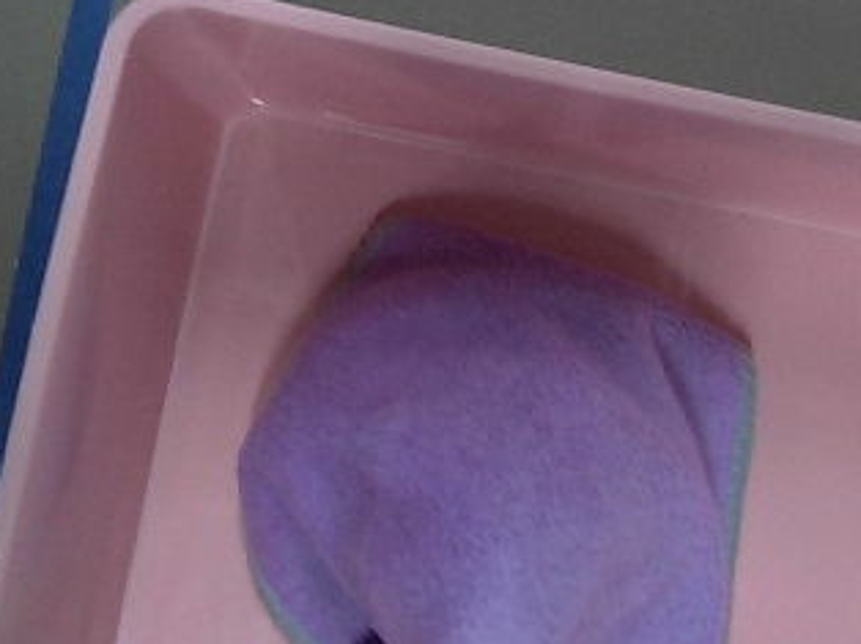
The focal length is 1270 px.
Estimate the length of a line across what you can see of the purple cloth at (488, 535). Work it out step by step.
Physical size ≈ 11.5 cm
Edge pixels: (243, 506), (730, 564)
Size in the image = √((730 - 243)² + (564 - 506)²) = 490 px
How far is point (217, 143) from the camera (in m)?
0.32
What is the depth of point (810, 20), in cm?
33.3
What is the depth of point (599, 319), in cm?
29.8
